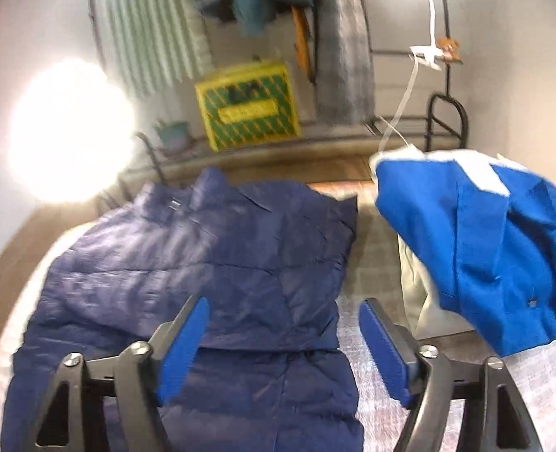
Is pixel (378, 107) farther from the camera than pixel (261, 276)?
Yes.
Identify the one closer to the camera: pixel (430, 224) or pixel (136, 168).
Pixel (430, 224).
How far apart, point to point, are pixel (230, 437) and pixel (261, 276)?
16.3 cm.
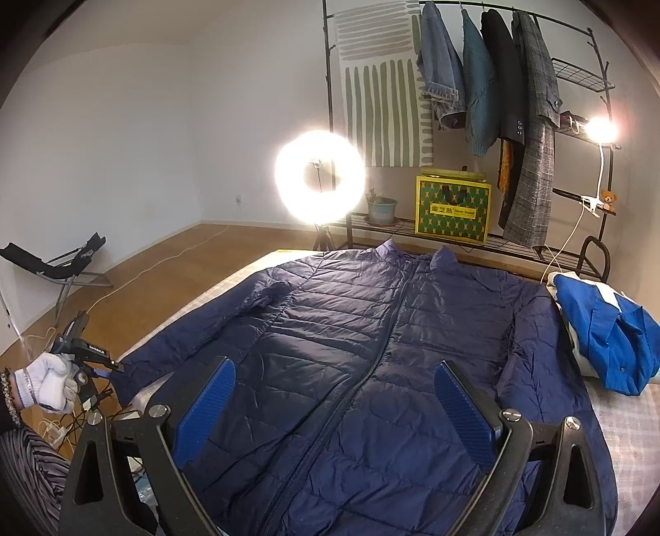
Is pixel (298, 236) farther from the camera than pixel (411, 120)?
Yes.
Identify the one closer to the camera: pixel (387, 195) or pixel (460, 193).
Pixel (460, 193).
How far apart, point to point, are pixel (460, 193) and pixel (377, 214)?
43.4 cm.
